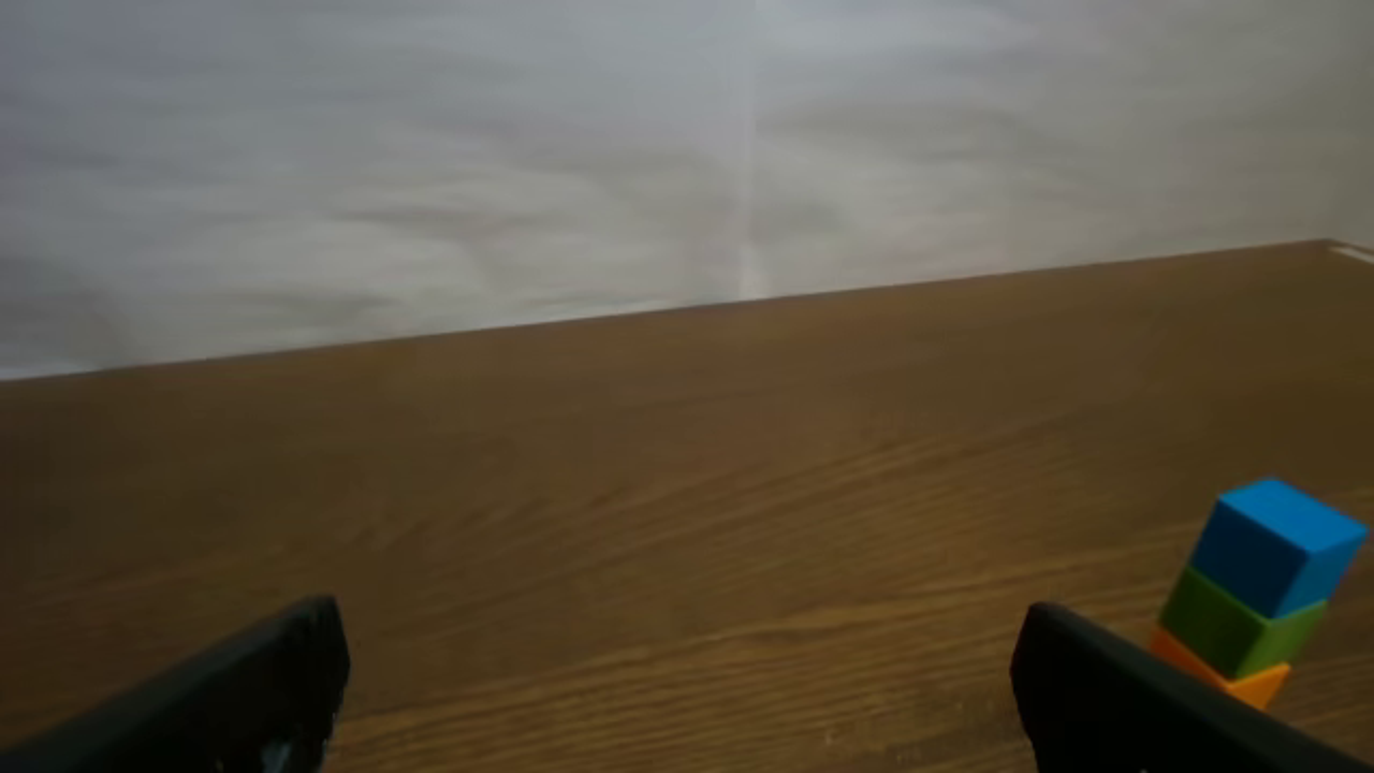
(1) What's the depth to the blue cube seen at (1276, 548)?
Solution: 23.0 cm.
